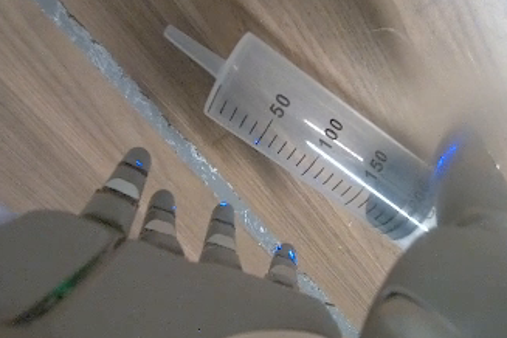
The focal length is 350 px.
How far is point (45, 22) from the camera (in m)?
0.226
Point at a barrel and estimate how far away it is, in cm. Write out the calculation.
Position in the image: (321, 149)
Edges: (275, 160), (326, 91)
Apparent span = sqrt((326 - 275)^2 + (160 - 91)^2) = 86 px
Actual span ≈ 4.4 cm
Distance = focal length * actual span / apparent span = 350 * 4.4 / 86 = 17.9 cm
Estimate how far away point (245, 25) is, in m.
0.197
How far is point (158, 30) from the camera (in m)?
0.211
